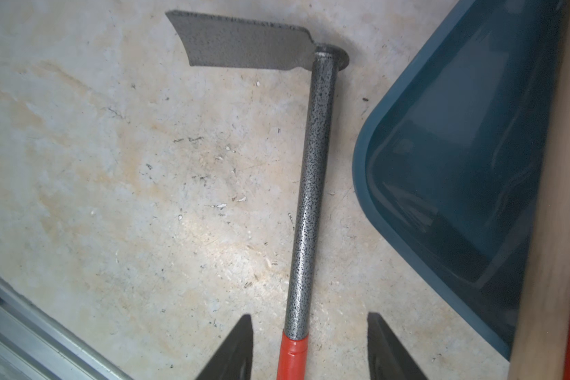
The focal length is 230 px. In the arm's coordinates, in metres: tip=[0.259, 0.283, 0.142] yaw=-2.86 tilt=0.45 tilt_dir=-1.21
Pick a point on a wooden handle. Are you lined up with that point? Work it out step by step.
Wooden handle: at (553, 255)
Where the gripper would land: (318, 245)
Gap right in the image ≈ 0.144 m
Gap up in the image ≈ 0.011 m, ignoring height (the point only appears below the landing spot because of the viewpoint)
Image right, in the arm's axes = (cos(yaw), sin(yaw)) = (cos(-2.86), sin(-2.86)) = (-0.961, -0.278)
Image up, in the arm's axes = (-sin(yaw), cos(yaw)) = (0.278, -0.961)
Move = gap right * image right + gap up * image up = 0.144 * (-0.961, -0.278) + 0.011 * (0.278, -0.961) = (-0.135, -0.051) m
Target = tip + move = (0.259, 0.283) + (-0.135, -0.051) = (0.124, 0.232) m
Length of the move = sqrt((-0.135)^2 + (-0.051)^2) = 0.144 m
Lined up (within 0.02 m)? 0.144 >= 0.02, so no
